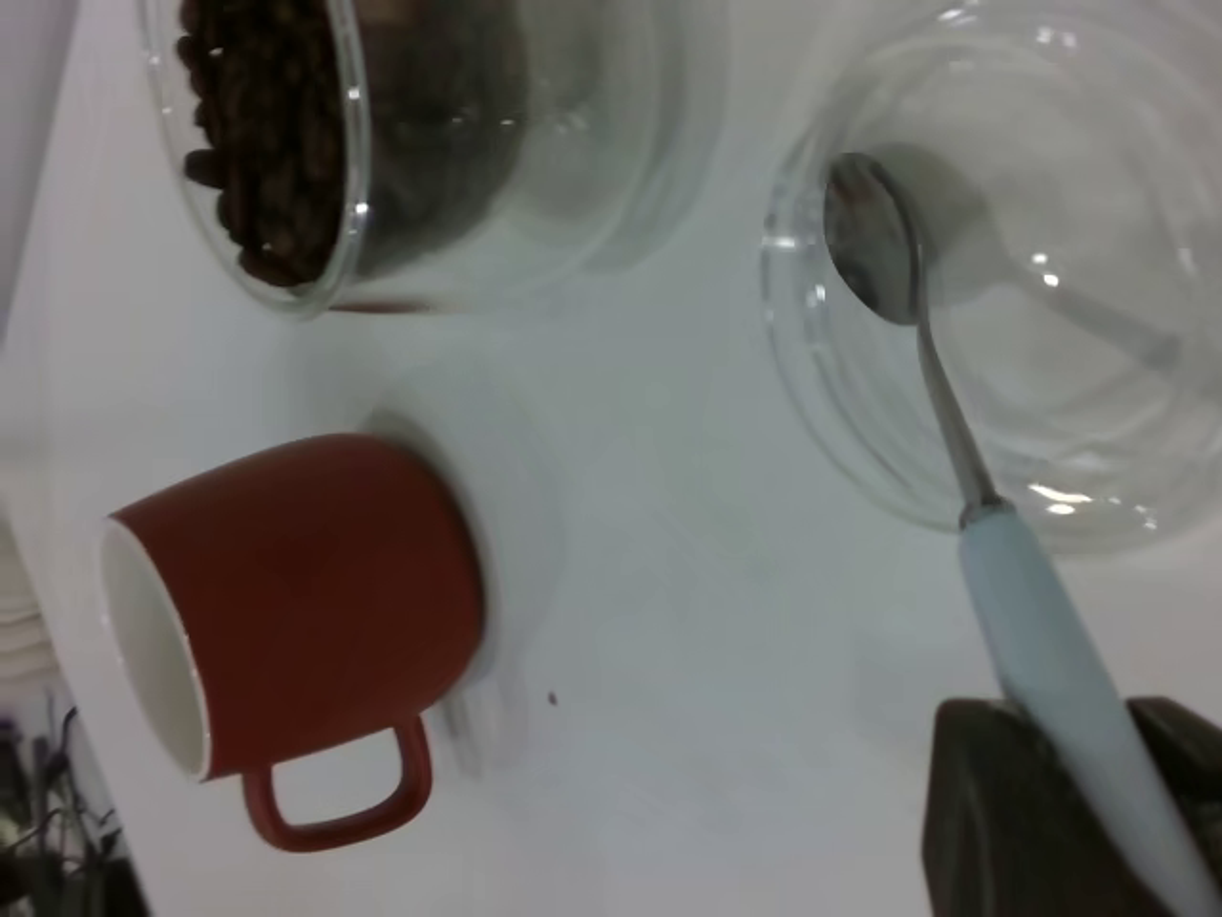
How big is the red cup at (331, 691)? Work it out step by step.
Actual size ≈ 12.6 cm
Opposite edges: (245, 458), (383, 833)
Size in the image = √((383 - 245)² + (833 - 458)²) = 400 px
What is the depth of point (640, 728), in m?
0.306
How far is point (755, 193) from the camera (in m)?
0.227
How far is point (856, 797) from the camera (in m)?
0.249
